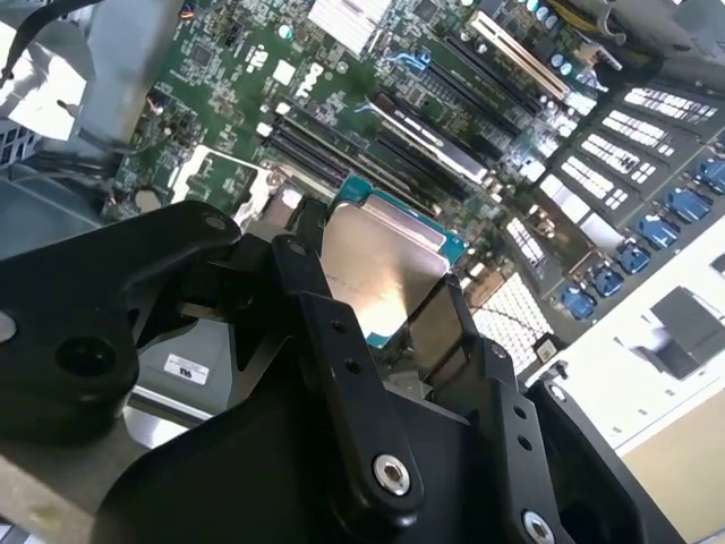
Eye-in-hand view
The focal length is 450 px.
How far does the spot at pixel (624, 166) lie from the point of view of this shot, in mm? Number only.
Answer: 288
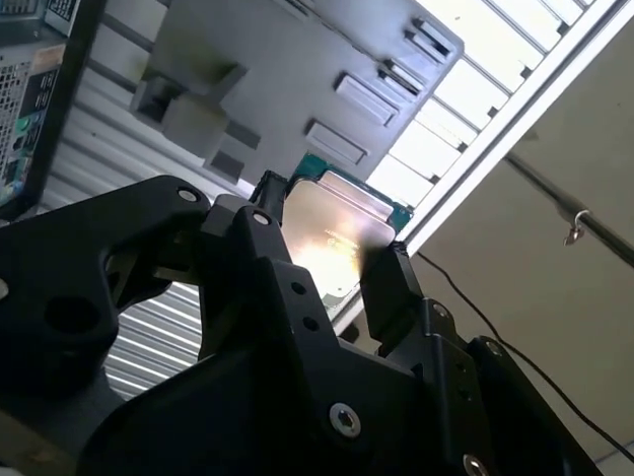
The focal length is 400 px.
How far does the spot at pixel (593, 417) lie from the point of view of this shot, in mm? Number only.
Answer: 1965
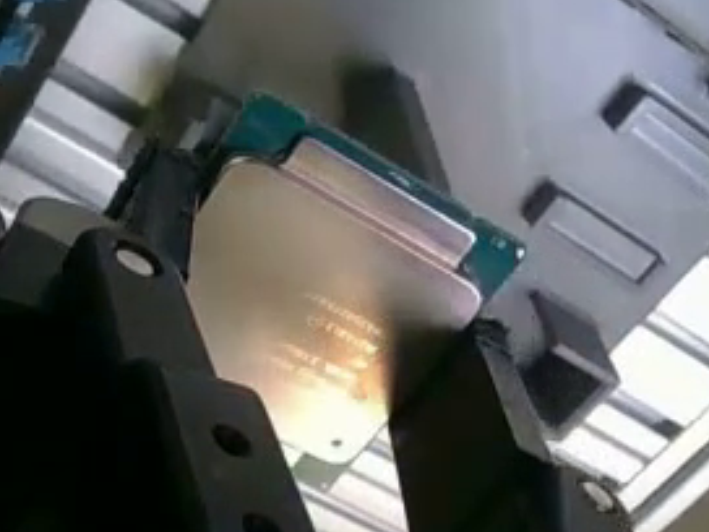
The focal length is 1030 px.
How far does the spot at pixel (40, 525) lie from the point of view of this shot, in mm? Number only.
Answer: 88
